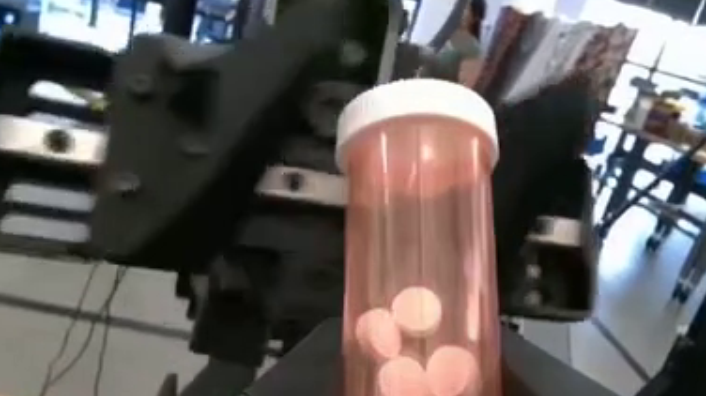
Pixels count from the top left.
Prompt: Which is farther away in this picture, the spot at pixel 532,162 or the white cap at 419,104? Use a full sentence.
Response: Looking at the spot at pixel 532,162 and the white cap at 419,104, the one further back is the spot at pixel 532,162.

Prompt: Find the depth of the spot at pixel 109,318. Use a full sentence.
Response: Along the camera's viewing axis, the spot at pixel 109,318 is 234.4 cm out.

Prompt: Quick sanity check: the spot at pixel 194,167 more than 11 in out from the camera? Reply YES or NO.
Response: NO

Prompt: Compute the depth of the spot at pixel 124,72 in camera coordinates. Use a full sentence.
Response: The estimated depth of the spot at pixel 124,72 from the camera is 15.2 cm.

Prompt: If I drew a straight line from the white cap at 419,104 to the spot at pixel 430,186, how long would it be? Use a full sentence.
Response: From the white cap at 419,104 to the spot at pixel 430,186 it is 1.4 cm.

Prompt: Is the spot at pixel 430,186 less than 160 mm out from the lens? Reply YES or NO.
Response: YES

